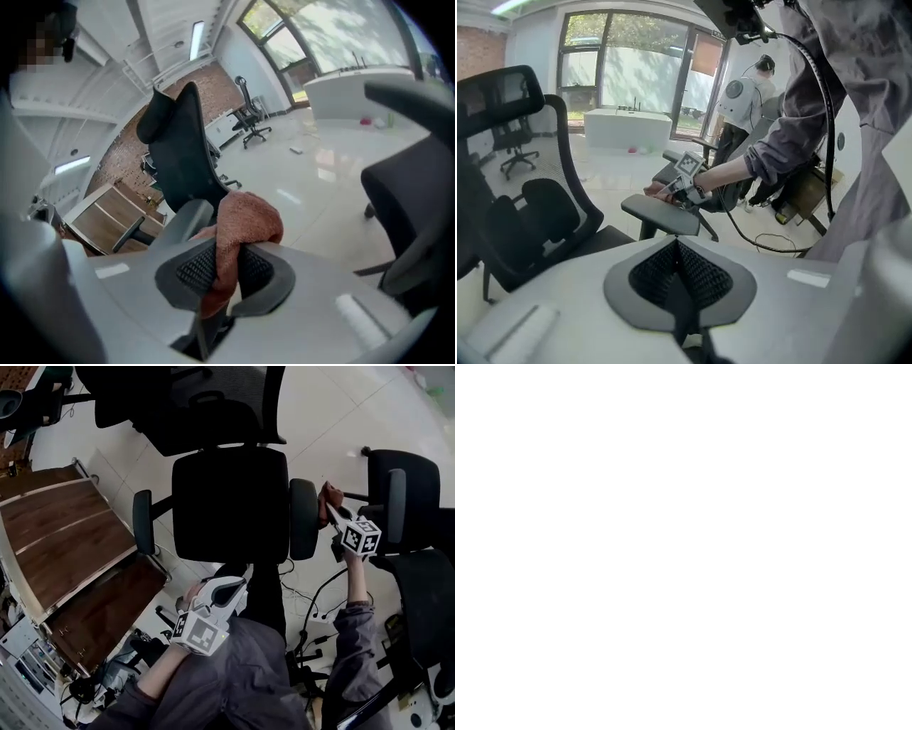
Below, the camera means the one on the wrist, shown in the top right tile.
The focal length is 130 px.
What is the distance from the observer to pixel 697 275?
0.272 feet

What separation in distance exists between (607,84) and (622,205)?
9.101 ft

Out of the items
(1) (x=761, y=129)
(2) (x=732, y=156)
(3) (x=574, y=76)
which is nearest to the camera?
(1) (x=761, y=129)

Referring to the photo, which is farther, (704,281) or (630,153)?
(630,153)

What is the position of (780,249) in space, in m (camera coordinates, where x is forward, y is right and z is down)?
(1.070, 0.996, 0.702)

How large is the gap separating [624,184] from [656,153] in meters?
0.952

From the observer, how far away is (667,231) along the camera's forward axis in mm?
306

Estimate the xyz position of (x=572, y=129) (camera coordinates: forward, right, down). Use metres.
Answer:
(2.081, -2.483, -1.165)

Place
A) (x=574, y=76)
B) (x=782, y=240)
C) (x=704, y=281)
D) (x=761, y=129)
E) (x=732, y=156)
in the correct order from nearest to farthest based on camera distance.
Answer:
1. (x=704, y=281)
2. (x=761, y=129)
3. (x=732, y=156)
4. (x=782, y=240)
5. (x=574, y=76)

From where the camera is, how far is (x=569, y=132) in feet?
6.889

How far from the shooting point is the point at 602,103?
2006mm

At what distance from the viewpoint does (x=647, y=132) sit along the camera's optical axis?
6.363 feet

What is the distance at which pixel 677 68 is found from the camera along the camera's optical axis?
2.013 m

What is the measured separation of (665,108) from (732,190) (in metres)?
2.485

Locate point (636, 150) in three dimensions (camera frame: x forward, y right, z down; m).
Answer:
(2.019, -0.822, -0.532)

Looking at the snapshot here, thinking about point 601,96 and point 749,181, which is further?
point 601,96

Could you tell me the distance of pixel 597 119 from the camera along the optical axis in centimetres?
159.2

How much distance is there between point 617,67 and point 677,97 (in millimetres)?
1379

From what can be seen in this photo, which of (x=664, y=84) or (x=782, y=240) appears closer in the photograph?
(x=782, y=240)

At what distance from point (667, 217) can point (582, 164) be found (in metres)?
1.747

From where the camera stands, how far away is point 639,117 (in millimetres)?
1769

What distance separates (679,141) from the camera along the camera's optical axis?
9.315ft

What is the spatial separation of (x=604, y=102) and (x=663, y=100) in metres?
1.219
